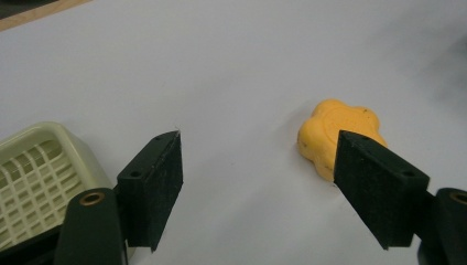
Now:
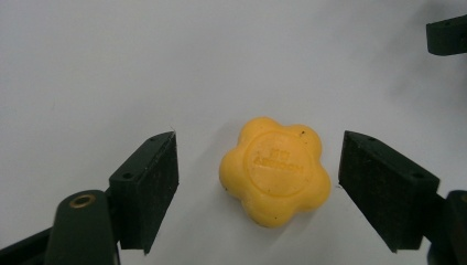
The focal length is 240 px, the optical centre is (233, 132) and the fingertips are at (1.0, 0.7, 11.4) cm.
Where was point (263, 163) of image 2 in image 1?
[337, 126]
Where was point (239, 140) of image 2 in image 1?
[315, 112]
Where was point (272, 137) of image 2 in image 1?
[342, 111]
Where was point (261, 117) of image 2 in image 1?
[332, 99]
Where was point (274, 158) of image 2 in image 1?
[345, 124]
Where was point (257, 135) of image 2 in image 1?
[331, 108]
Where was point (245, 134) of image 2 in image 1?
[321, 107]
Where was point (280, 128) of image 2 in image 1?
[347, 106]
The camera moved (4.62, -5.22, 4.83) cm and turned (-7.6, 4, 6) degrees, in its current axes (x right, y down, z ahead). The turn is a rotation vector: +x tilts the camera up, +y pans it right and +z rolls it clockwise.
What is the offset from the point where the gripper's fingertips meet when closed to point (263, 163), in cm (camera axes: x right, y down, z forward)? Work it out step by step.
In image 1: (337, 126)
Lens distortion: small
With the camera's turn undone = (337, 126) rotated by (7.6, -4, -6) degrees = (316, 85)
Disparity in y = 85 - 163 = -78 px
Pixels from centre = 85 - 132 = -47 px
Depth = (focal length × move down - pixels from centre × move ahead) / disparity = (240 × (-5.22) - (-47) × 4.83) / (-78) = (-1252.8 - (-227.01)) / (-78) = -1025.79 / (-78) = 13.2 cm
Right of the camera = (x - centre x) × depth / focal length = (263 - 233) × 13.2 / 240 = 1.6 cm
Down from the camera = (y - centre y) × depth / focal length = (163 - 132) × 13.2 / 240 = 1.7 cm
Offset = (right, down, depth) - fingertips = (1.6, 1.7, 13.2) - (1.0, 0.7, 11.4) = (0.6, 1.0, 1.8) cm
Between the fingers? maybe
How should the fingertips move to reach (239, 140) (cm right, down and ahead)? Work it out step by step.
In image 1: (315, 112)
Lens distortion: small
With the camera's turn undone = (315, 112) rotated by (7.6, -4, -6) degrees = (294, 73)
Disparity in y = 73 - 140 = -67 px
Pixels from centre = 73 - 132 = -59 px
Depth = (focal length × move down - pixels from centre × move ahead) / disparity = (240 × (-5.22) - (-59) × 4.83) / (-67) = (-1252.8 - (-284.97)) / (-67) = -967.83 / (-67) = 14.4 cm
Right of the camera = (x - centre x) × depth / focal length = (239 - 233) × 14.4 / 240 = 0.4 cm
Down from the camera = (y - centre y) × depth / focal length = (140 - 132) × 14.4 / 240 = 0.5 cm
Offset = (right, down, depth) - fingertips = (0.4, 0.5, 14.4) - (1.0, 0.7, 11.4) = (-0.6, -0.2, 3.0) cm
Between the fingers? no
